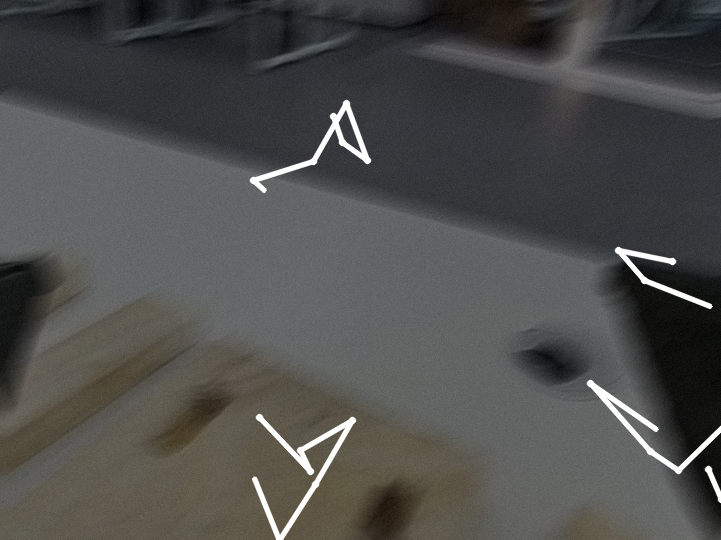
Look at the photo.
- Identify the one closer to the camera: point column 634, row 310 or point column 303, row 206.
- Point column 634, row 310 is the nearer one.
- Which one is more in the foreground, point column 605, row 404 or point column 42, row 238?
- Going with point column 605, row 404.
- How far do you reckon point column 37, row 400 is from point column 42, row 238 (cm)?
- Best guess: 18.7 cm.
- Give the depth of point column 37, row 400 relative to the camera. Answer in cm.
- Close to 23.9 cm.
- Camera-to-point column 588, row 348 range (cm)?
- Roughly 34.2 cm.
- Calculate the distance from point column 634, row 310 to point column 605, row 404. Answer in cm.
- Looks like 23.8 cm.
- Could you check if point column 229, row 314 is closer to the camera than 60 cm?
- Yep
